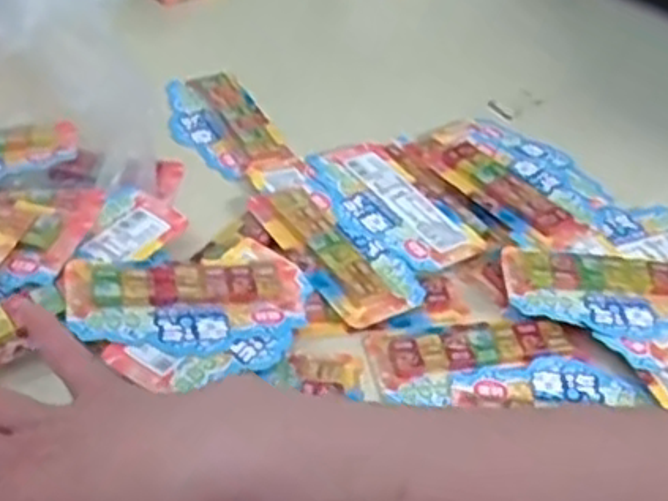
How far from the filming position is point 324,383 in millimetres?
548

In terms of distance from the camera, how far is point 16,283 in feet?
1.861

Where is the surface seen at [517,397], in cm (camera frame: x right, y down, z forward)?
(11.4, 9.1, 56.4)

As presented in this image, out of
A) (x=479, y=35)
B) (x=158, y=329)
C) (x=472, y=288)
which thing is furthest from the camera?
(x=479, y=35)

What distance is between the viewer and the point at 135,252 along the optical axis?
1.990ft

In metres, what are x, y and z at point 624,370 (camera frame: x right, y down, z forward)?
(0.184, 0.076, 0.577)

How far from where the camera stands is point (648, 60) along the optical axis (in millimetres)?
922

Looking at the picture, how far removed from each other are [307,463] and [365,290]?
316 mm

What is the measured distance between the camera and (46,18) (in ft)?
2.351

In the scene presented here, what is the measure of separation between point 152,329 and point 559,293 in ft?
0.874

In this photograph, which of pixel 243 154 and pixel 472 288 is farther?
pixel 243 154

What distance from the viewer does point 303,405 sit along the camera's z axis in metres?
0.306

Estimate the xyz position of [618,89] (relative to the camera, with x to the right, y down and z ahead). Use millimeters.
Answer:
(282, -160, 904)

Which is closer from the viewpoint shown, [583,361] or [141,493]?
[141,493]

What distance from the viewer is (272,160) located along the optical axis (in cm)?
70.8

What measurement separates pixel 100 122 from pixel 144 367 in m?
0.242

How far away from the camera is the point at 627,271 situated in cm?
61.7

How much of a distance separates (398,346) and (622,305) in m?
0.153

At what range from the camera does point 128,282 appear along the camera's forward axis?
559 millimetres

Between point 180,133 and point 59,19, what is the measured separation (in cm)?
13.0

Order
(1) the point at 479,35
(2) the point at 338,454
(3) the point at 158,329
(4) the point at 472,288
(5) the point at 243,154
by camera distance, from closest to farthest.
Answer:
1. (2) the point at 338,454
2. (3) the point at 158,329
3. (4) the point at 472,288
4. (5) the point at 243,154
5. (1) the point at 479,35

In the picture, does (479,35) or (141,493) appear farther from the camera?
(479,35)

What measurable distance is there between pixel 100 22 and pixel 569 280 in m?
0.424
